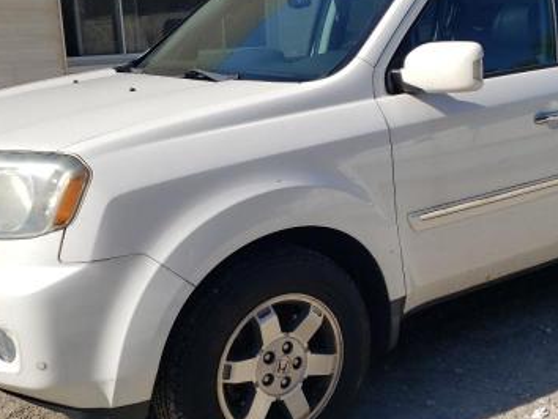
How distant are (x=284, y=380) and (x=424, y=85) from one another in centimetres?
120

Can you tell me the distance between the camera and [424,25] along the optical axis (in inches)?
135

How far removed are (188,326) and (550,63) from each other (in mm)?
2096

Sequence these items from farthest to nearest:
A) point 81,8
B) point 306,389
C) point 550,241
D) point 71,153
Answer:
point 81,8, point 550,241, point 306,389, point 71,153

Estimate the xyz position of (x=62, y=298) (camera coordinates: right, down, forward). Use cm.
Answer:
(-64, 26, 259)

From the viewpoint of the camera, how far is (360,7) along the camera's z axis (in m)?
3.52

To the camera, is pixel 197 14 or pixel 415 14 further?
pixel 197 14

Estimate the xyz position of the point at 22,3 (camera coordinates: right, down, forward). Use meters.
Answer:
(-2.37, -1.91, 8.13)

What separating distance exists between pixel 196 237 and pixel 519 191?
1.58 m

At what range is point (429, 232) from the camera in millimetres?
3377

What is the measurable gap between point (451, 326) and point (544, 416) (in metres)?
1.06

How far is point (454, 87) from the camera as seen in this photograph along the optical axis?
3.12 meters

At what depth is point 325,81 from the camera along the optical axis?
319cm

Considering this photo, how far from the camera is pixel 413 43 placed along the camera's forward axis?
3.40 meters

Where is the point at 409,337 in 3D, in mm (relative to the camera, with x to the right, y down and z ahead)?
(662, 653, 4329)

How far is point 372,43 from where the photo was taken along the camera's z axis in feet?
10.8

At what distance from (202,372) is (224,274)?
327 mm

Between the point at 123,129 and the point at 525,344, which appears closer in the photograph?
the point at 123,129

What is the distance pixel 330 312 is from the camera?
10.2ft

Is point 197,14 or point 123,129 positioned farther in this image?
point 197,14

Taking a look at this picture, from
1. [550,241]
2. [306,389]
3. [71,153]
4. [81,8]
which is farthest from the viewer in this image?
[81,8]

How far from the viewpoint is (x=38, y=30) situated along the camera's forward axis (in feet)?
27.2

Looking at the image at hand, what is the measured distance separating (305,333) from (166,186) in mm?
762
